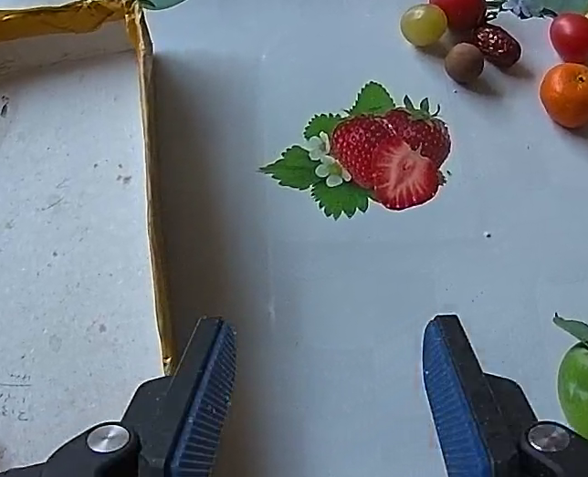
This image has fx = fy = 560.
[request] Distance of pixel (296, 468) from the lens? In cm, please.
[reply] 21.3
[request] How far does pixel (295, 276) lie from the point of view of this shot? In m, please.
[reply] 0.247
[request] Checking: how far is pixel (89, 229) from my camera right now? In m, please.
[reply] 0.251
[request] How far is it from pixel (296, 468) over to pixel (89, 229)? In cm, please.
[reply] 14.0
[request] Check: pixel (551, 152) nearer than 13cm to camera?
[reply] no
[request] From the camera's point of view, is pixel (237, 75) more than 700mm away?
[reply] no
